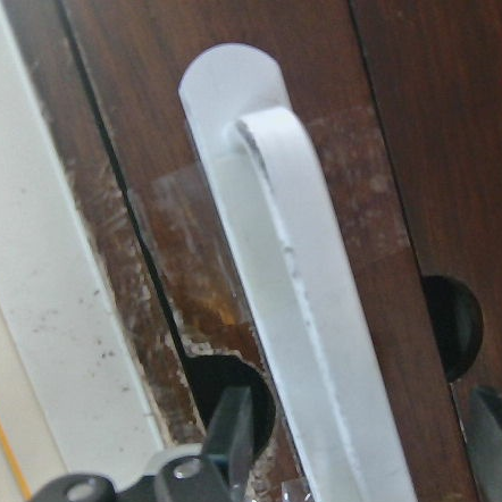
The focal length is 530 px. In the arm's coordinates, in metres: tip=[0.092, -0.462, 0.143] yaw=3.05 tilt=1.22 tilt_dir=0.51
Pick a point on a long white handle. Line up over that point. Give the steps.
Long white handle: at (258, 153)
Going straight down, the gripper lands at: (359, 399)
Offset right in the image ≈ -0.029 m
Offset up in the image ≈ 0.073 m
Image right, in the arm's axes = (cos(yaw), sin(yaw)) = (cos(3.05), sin(3.05)) = (-0.996, 0.091)
Image up, in the arm's axes = (-sin(yaw), cos(yaw)) = (-0.091, -0.996)
Move = offset right × image right + offset up × image up = -0.029 × (-0.996, 0.091) + 0.073 × (-0.091, -0.996) = (0.022, -0.075) m
New position = tip + move = (0.092, -0.462) + (0.022, -0.075) = (0.114, -0.537) m
Distance to move = √(0.022² + (-0.075)²) = 0.078 m
Lined up to begin with (within 0.02 m)? 0.078 ≥ 0.02, so no
